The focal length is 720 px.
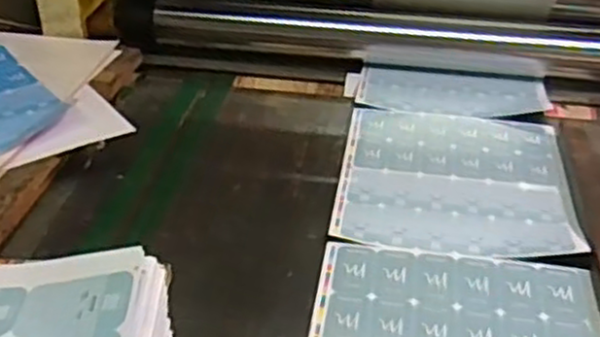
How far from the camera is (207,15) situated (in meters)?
1.494

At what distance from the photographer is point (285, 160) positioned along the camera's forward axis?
47.39 inches

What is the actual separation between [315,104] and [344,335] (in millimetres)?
585

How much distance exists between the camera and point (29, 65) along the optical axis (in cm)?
127.2

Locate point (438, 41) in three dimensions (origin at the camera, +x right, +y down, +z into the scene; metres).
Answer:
(0.293, -0.269, 1.533)

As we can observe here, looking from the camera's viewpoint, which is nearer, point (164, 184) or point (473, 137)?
point (164, 184)

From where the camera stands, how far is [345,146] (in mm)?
1245

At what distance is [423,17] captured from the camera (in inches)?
58.81

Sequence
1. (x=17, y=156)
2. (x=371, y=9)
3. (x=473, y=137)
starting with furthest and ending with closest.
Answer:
(x=371, y=9)
(x=473, y=137)
(x=17, y=156)

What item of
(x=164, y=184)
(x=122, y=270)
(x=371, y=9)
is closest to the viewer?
(x=122, y=270)

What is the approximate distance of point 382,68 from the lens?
1.497 meters

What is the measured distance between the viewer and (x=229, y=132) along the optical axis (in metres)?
1.255

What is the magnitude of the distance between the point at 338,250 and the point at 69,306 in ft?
1.665

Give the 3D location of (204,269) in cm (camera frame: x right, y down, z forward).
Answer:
(-13.2, 14.0, 99.3)

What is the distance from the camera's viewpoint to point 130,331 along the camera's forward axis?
547 millimetres

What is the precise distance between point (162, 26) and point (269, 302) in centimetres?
74.7

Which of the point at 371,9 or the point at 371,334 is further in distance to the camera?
the point at 371,9

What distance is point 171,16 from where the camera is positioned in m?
1.475

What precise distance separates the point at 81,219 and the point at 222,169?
0.776ft

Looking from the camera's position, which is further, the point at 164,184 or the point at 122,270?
the point at 164,184

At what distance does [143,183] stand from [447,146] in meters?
0.519

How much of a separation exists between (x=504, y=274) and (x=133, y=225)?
53.6 cm

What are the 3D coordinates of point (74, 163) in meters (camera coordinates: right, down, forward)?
(-0.369, -0.007, 1.182)
